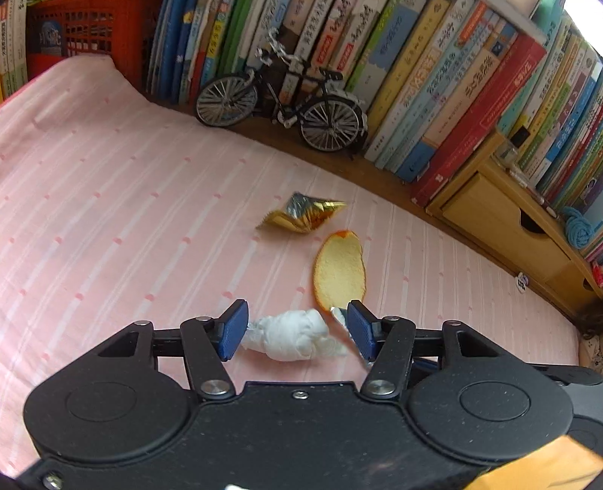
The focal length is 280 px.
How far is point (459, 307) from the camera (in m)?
0.24
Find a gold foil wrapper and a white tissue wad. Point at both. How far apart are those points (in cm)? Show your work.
Gold foil wrapper: at (304, 213), depth ≈ 19.8 cm
White tissue wad: at (298, 334), depth ≈ 14.6 cm
Difference across the image ≈ 6.9 cm
Depth difference = 19.8 − 14.6 = 5.2 cm
Total distance = √(difference across the image² + depth difference²) = √(6.9² + 5.2²) = 8.6 cm
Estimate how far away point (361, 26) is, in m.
0.20
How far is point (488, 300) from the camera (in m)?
0.26
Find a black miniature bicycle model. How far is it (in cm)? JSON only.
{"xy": [329, 118], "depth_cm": 27.0}
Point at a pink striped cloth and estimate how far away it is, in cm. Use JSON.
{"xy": [130, 208], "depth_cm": 18.5}
